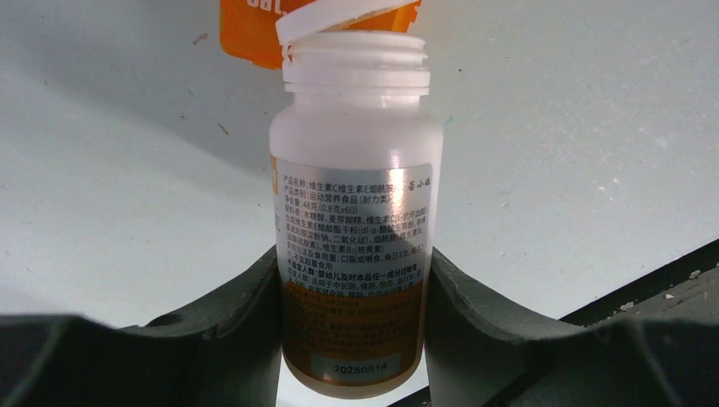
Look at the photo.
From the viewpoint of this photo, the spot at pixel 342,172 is 87mm away.
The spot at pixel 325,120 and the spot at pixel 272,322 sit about 56mm from each other.
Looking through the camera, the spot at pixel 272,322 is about 100mm away.
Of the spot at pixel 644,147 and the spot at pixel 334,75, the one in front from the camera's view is the spot at pixel 334,75.
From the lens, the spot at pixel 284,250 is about 104mm away.
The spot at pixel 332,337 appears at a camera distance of 101mm.
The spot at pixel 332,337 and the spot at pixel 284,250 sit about 28mm from each other.
